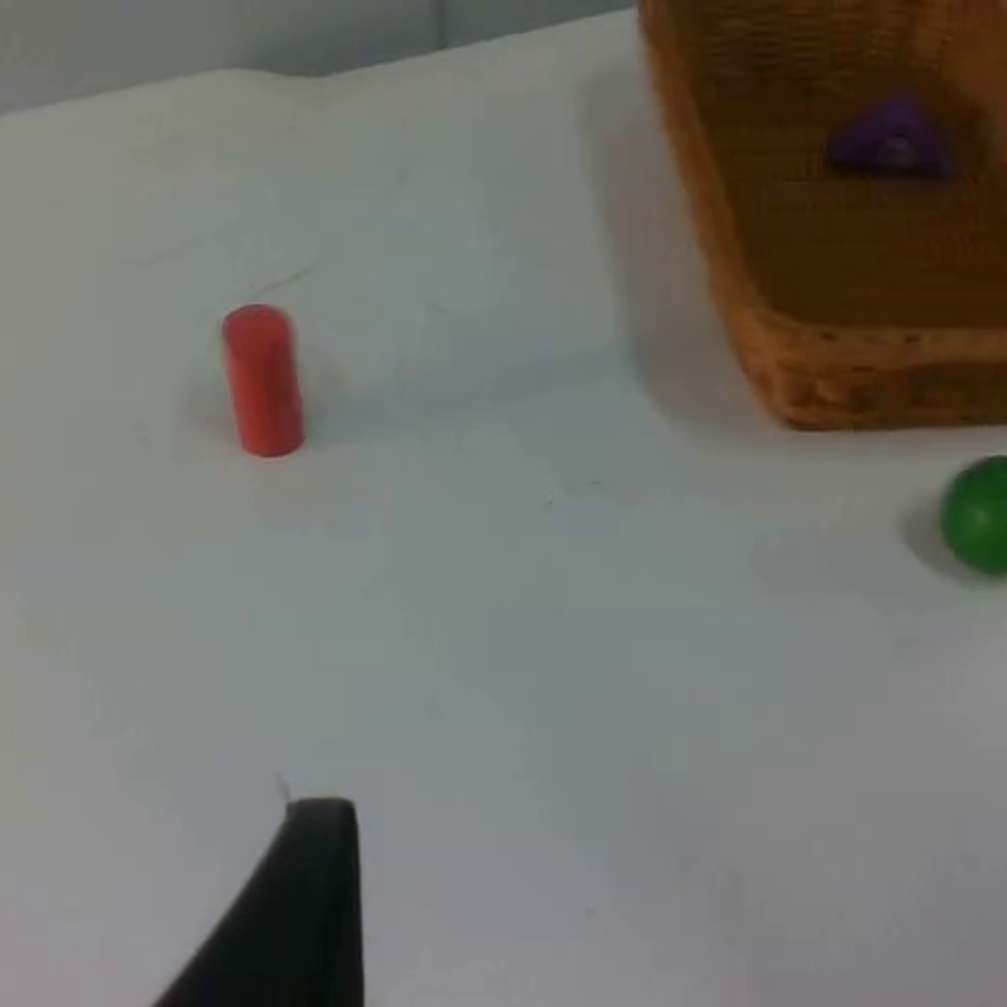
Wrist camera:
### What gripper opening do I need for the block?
0.036 m

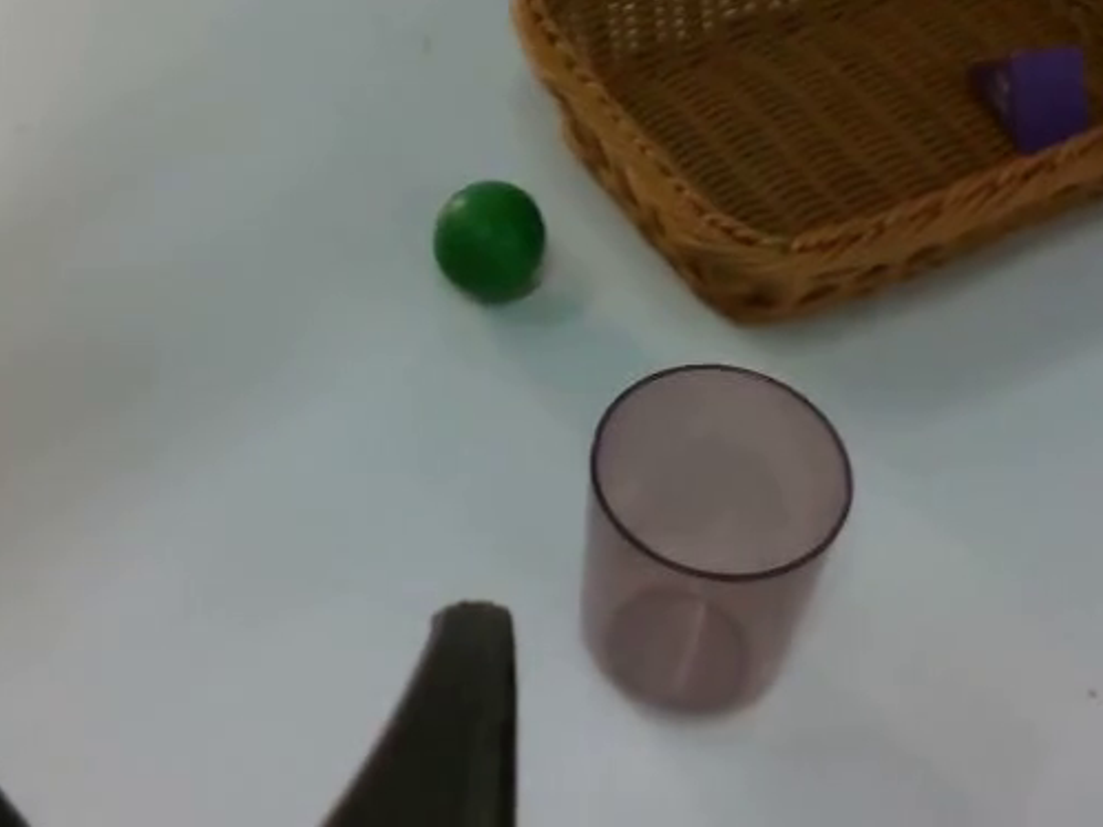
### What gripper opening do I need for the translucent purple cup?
0.063 m

